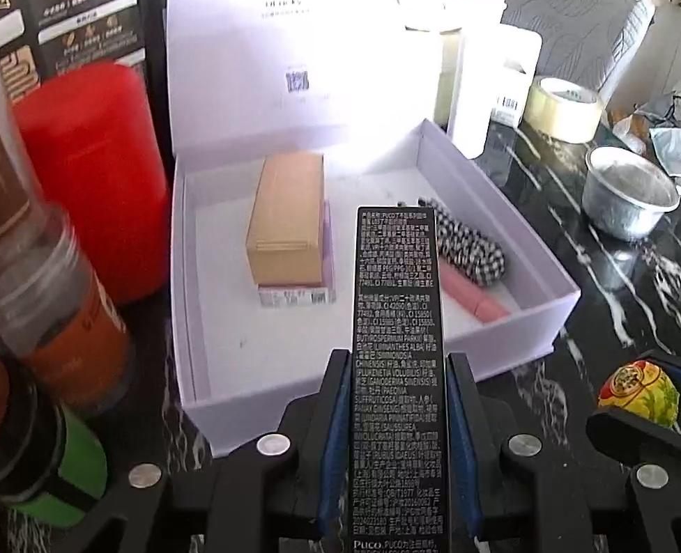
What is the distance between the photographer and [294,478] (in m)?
0.078

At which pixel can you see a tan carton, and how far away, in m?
(288, 216), 0.268 m

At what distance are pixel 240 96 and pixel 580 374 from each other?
33.6 centimetres

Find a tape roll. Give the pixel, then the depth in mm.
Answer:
[567,108], 431 mm

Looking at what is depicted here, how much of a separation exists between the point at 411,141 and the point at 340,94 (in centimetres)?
8.0

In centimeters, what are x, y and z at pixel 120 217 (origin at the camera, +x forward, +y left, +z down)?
(24.3, 14.0, -3.5)

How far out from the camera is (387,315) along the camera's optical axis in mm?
120

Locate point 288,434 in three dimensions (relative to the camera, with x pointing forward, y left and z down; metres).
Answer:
(0.089, 0.012, 0.035)

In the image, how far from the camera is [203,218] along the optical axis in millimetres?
351

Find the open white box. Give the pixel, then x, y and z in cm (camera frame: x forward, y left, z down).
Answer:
(228, 321), at (28.0, 7.6, 3.0)

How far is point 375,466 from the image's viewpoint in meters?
0.101

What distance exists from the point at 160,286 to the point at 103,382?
0.094 meters

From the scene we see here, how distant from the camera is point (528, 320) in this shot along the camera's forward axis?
217 mm

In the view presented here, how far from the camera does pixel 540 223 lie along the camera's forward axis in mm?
350

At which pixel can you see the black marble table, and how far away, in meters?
(620, 297), 0.289 meters

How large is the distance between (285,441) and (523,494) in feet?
0.159

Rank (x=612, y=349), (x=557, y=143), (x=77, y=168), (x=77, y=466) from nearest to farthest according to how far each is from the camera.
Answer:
1. (x=77, y=466)
2. (x=77, y=168)
3. (x=612, y=349)
4. (x=557, y=143)

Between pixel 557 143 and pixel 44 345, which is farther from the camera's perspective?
pixel 557 143

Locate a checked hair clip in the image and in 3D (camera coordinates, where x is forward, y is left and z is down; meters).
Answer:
[470, 244], at (0.292, -0.091, -0.022)

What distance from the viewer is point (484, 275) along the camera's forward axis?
276 mm

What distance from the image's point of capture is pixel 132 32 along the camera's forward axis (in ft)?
0.902

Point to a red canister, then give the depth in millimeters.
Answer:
(93, 178), 215 millimeters

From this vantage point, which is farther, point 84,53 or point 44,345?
point 84,53
